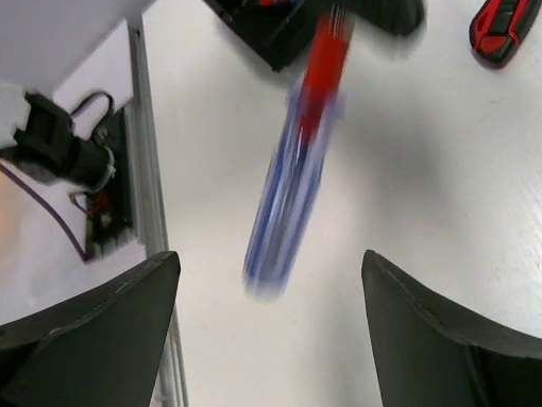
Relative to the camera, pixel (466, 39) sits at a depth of 331 millimetres.
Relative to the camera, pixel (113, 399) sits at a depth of 96 millimetres.
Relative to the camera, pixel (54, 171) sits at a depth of 511 millimetres.
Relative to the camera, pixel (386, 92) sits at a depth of 361 millimetres.
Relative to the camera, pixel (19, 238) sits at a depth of 710 millimetres.
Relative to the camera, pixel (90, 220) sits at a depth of 568 millimetres.
